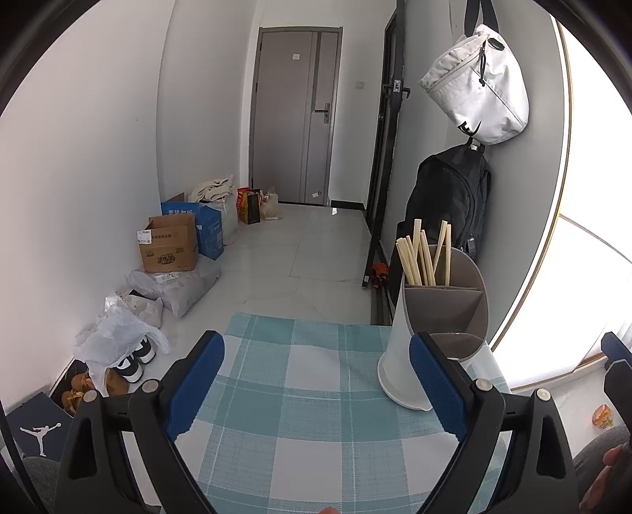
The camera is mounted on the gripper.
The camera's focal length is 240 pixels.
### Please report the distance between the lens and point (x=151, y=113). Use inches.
31.5 in

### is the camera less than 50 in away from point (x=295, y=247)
no

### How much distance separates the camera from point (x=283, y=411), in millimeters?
251 mm

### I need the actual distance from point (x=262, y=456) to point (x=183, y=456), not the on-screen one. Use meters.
0.087 m

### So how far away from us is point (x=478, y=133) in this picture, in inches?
14.3 in

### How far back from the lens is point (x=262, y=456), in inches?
7.7 in

